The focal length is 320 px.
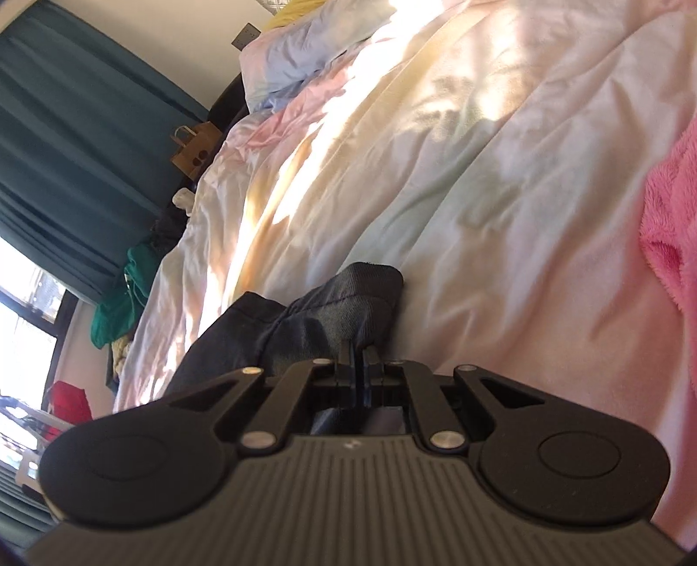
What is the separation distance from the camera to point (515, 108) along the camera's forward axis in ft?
0.624

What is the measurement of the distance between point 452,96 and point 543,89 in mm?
87

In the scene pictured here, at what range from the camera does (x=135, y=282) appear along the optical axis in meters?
1.097

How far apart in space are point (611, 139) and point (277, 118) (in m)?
0.594

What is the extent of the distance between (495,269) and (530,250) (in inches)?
0.77

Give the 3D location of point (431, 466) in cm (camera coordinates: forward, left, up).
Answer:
(5.0, -1.4, -3.6)

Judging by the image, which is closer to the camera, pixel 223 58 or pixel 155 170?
pixel 223 58

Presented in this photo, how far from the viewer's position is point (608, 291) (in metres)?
0.103

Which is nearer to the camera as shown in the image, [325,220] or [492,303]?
[492,303]

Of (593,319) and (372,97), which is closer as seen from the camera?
(593,319)

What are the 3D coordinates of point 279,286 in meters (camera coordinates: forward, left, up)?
(0.307, 0.073, -0.015)

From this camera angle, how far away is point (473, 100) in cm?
22.3

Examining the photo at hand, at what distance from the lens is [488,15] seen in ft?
0.757

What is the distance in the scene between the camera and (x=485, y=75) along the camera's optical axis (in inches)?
8.62

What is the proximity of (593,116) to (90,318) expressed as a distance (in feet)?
6.366

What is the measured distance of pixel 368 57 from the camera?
430 mm

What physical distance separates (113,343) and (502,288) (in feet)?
5.289

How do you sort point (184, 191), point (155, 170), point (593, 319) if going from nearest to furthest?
point (593, 319) < point (184, 191) < point (155, 170)

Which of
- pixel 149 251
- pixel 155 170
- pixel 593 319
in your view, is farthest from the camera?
pixel 155 170

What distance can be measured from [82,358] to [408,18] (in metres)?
1.945

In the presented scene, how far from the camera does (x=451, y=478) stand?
0.046 meters

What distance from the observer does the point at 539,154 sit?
0.159 meters

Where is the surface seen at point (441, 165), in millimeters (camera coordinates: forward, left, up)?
(224, -64, 77)
